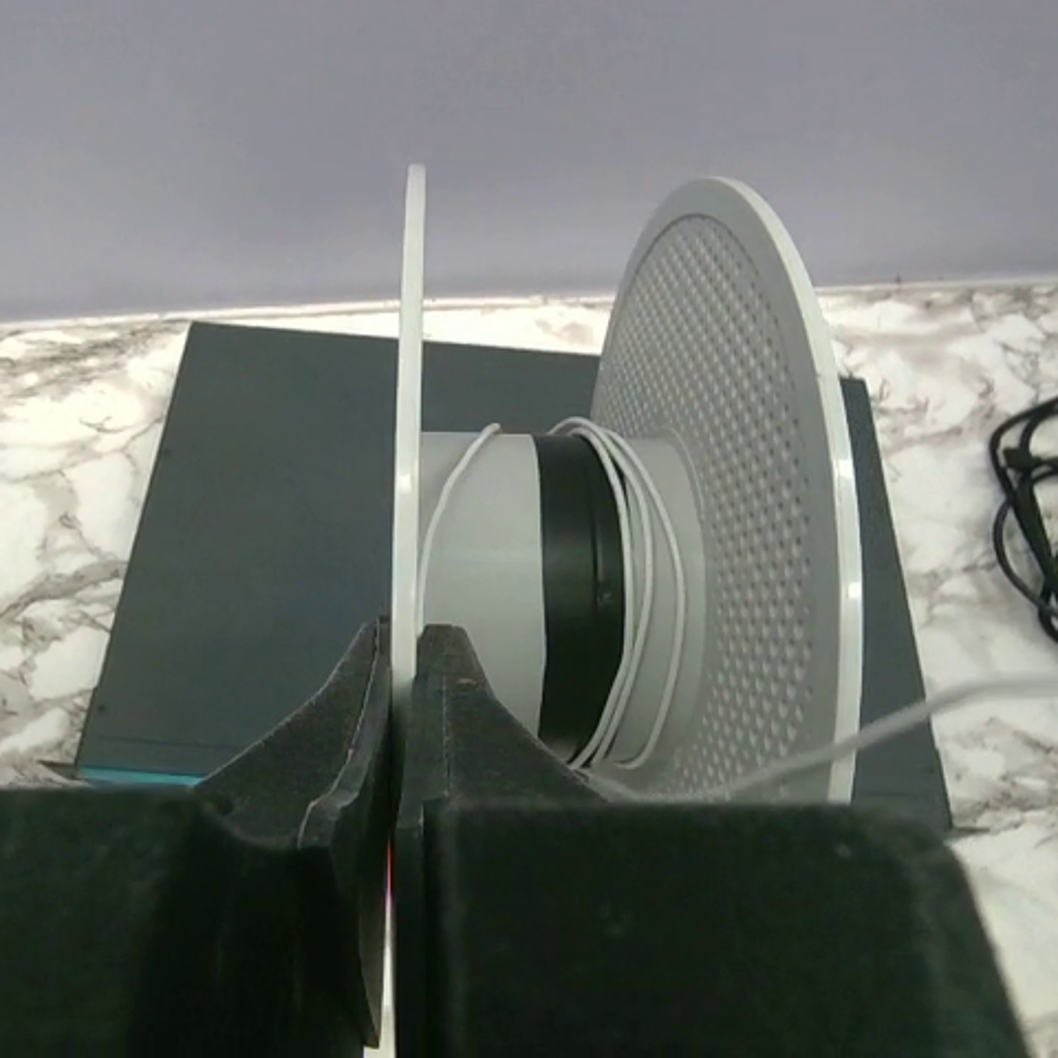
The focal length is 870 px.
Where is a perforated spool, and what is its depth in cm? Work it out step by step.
Pixel: (717, 358)
Endpoints: (715, 181), (737, 775)
Span in the image = sqrt((737 - 715)^2 + (775 - 181)^2) = 594 px
Physical span: about 11.5 cm
Distance from the camera = focal length * physical span / span in the image = 870 * 11.5 / 594 = 16.8 cm
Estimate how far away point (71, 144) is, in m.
0.494
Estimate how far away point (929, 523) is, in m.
0.568
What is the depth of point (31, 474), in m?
0.547
